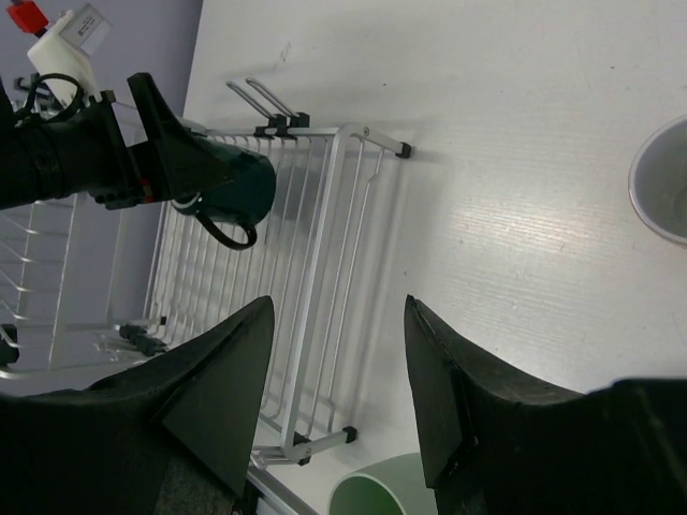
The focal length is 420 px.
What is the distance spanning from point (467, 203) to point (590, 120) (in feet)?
0.37

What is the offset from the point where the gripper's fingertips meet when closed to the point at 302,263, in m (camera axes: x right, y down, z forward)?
(-0.054, -0.009, 0.353)

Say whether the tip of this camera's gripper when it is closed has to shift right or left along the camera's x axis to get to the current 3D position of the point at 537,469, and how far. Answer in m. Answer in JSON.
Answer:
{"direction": "right", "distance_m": 0.027}

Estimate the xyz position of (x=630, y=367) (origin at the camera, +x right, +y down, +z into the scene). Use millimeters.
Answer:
(193, 78, 289)

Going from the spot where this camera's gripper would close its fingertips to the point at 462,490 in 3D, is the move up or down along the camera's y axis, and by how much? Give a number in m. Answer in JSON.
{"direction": "down", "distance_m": 0.023}

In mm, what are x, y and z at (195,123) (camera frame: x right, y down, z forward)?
(-185, -156, 498)

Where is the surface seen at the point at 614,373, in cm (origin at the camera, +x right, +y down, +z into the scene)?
(18.5, 8.4, 29.4)

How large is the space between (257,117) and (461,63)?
0.30 metres

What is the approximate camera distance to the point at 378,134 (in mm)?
375

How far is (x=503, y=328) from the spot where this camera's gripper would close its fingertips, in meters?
0.24

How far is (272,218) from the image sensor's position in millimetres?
545

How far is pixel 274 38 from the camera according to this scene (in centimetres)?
57.2

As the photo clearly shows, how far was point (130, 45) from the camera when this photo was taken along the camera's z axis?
2.241 feet

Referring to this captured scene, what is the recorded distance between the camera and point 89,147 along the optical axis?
31.9cm

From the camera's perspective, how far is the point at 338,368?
0.46 metres

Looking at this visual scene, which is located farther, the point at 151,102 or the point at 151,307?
the point at 151,307

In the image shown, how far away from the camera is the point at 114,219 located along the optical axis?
709 mm

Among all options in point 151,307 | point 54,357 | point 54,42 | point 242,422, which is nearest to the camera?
point 242,422

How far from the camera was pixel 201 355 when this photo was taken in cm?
9.1

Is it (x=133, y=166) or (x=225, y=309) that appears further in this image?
(x=225, y=309)

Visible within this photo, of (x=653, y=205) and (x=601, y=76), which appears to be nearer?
(x=653, y=205)

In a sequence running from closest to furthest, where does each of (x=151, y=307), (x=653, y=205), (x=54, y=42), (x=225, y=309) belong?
1. (x=653, y=205)
2. (x=54, y=42)
3. (x=225, y=309)
4. (x=151, y=307)

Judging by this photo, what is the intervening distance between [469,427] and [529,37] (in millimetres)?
378

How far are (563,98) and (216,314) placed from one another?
1.646 feet

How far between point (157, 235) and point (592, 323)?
2.116 ft

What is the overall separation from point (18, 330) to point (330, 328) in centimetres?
35.0

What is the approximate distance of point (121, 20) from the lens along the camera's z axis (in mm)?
667
